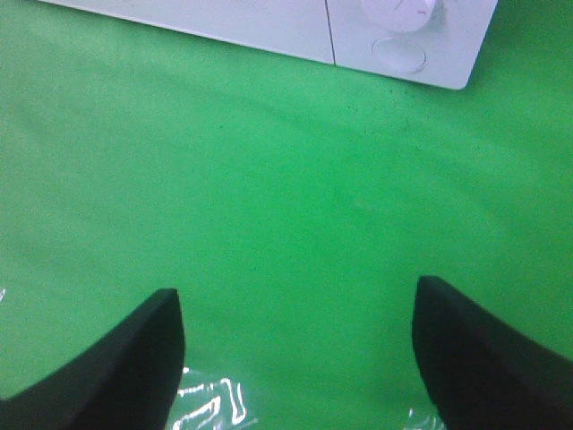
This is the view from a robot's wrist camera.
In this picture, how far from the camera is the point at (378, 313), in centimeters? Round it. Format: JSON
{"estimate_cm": 29}
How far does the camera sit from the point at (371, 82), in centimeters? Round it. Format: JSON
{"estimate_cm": 34}
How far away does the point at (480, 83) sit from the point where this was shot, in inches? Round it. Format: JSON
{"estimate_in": 13}
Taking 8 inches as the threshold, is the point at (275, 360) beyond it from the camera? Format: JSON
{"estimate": true}
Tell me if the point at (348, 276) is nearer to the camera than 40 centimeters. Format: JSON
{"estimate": true}
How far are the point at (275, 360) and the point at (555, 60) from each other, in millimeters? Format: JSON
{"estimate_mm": 286}
